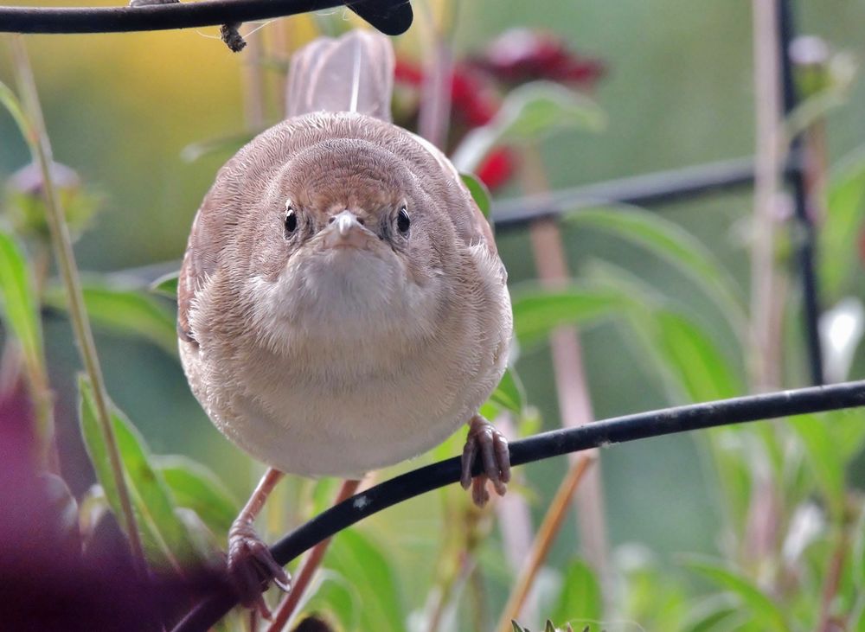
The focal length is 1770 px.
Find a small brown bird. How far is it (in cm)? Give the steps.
Pixel: (342, 295)
Edges: (286, 584), (347, 35)
Apparent size = sqrt((347 - 286)^2 + (584 - 35)^2) = 552 px
Physical size: about 10.2 cm
Depth = focal length * physical size / apparent size = 1770 * 10.2 / 552 = 32.7 cm
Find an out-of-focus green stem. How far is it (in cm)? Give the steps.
Pixel: (72, 286)
Edges: (16, 35), (141, 571)
Apparent size = sqrt((141 - 16)^2 + (571 - 35)^2) = 550 px
Physical size: about 9.2 cm
Depth = focal length * physical size / apparent size = 1770 * 9.2 / 550 = 29.6 cm
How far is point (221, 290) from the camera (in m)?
0.340
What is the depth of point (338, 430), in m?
0.318
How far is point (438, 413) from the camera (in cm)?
32.1
